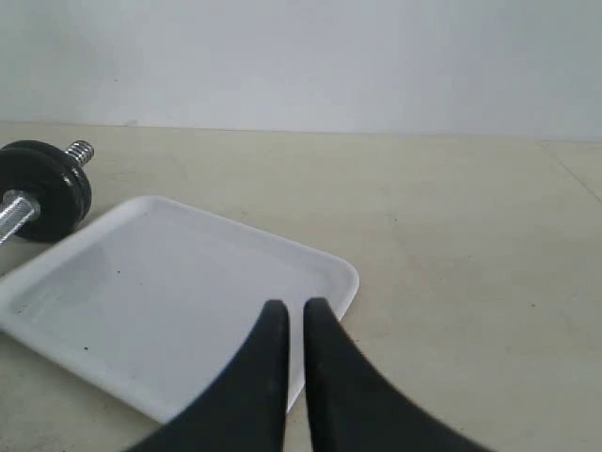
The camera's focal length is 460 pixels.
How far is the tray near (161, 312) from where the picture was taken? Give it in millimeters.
362 mm

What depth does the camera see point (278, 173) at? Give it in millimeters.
563 mm

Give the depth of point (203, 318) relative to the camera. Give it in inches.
14.0 in

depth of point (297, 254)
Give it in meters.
0.423 m

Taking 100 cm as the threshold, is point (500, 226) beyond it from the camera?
No

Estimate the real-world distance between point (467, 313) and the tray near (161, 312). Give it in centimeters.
24.1 cm

